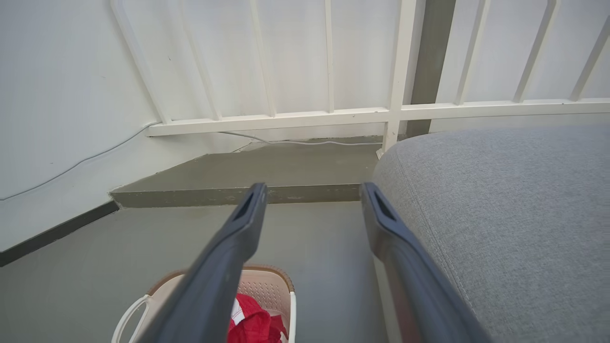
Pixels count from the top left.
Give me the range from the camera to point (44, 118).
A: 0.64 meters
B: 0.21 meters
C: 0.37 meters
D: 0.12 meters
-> A
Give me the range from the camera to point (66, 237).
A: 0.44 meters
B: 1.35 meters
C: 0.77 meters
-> C
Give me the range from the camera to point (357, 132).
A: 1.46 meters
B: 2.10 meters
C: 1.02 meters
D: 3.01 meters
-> C
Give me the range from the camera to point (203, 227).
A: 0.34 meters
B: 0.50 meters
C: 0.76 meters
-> C
